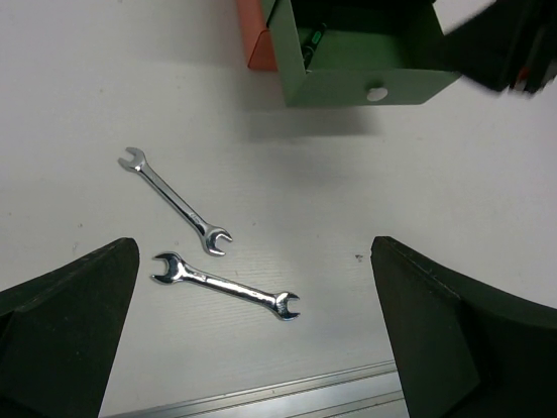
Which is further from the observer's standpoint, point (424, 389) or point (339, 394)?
point (339, 394)

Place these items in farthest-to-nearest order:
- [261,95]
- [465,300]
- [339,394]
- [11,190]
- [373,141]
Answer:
[373,141], [261,95], [339,394], [11,190], [465,300]

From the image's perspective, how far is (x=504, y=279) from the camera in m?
0.516

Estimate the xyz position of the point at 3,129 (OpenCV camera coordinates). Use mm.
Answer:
(-272, -78, 377)

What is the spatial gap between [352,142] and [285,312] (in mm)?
234

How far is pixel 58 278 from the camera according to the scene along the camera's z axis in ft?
0.334

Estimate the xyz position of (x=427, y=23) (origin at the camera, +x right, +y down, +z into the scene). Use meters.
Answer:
(0.174, -0.217, 0.457)

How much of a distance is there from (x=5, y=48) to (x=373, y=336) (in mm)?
502

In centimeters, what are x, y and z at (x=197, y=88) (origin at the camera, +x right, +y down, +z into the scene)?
(-9.7, -14.3, 46.3)

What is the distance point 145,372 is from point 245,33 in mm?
398

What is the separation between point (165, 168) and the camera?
16.49 inches

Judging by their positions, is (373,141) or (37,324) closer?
(37,324)

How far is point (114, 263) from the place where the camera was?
0.128 metres

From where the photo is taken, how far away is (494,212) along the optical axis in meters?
0.548

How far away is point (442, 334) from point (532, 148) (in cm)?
64.8

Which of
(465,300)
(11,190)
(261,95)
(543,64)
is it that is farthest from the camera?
(261,95)

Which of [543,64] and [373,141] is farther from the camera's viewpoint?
[373,141]

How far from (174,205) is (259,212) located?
0.093 m

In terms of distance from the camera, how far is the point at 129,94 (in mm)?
433

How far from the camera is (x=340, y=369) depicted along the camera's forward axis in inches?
16.18

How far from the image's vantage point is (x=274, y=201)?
447 mm

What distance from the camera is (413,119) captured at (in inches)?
21.94

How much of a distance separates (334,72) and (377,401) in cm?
33.5
